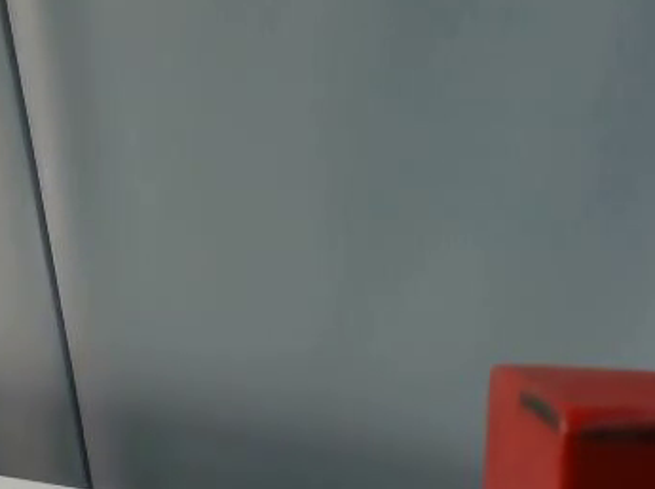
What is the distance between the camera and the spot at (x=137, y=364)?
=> 72.4 centimeters or so.
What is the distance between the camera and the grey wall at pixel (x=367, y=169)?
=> 59.9 centimeters or so.
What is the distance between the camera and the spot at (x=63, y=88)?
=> 61.0 centimeters or so.
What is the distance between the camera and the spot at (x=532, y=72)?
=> 54.7 centimeters or so.
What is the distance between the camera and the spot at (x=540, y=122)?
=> 56.2 centimeters or so.
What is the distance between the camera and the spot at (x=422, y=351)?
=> 66.6 centimeters or so.
